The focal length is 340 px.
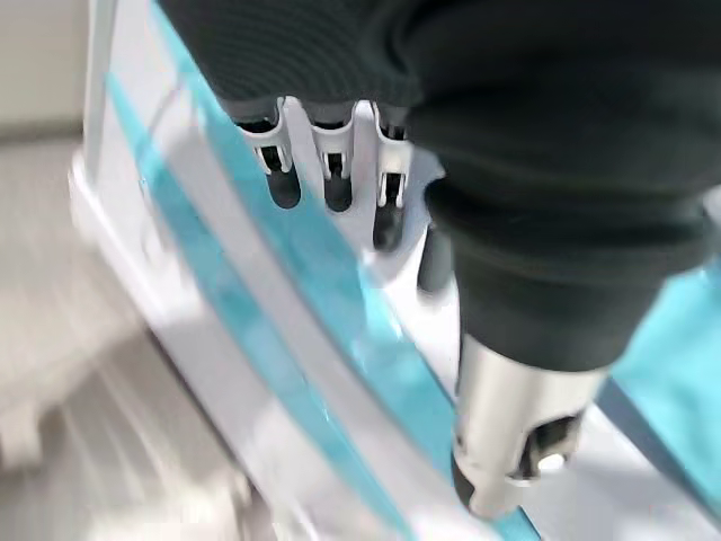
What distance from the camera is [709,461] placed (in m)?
0.141
